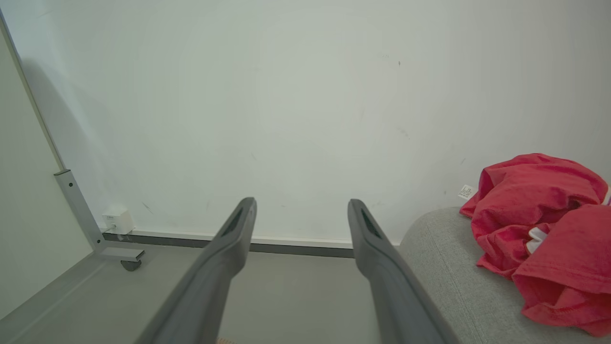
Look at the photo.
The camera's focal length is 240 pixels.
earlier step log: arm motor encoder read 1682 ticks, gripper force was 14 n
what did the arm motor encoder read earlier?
it read 1682 ticks.
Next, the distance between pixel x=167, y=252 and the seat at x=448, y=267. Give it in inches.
38.2
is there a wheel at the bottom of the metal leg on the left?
yes, there's a small dark caster under it.
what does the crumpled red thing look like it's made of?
it looks like it's made of soft fabric.
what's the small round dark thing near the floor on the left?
a caster wheel
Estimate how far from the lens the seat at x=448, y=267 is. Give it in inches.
12.8
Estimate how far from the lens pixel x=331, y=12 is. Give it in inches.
20.6
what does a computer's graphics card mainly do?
it mainly handles drawing images and video for the screen.
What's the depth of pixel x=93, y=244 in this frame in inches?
31.5
